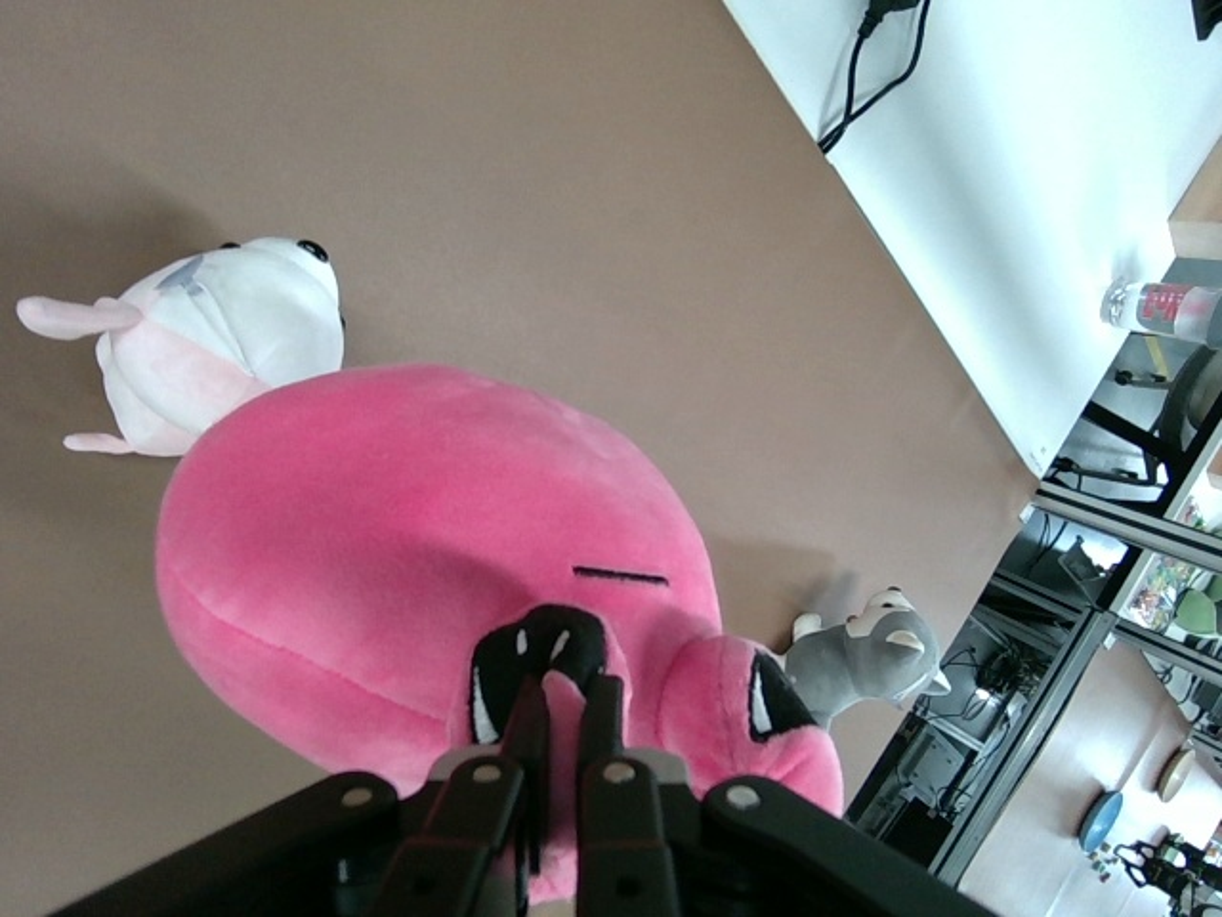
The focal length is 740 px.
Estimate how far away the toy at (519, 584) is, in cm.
20.0
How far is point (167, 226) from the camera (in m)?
0.440
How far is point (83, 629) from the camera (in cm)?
47.8
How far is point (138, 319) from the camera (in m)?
0.331
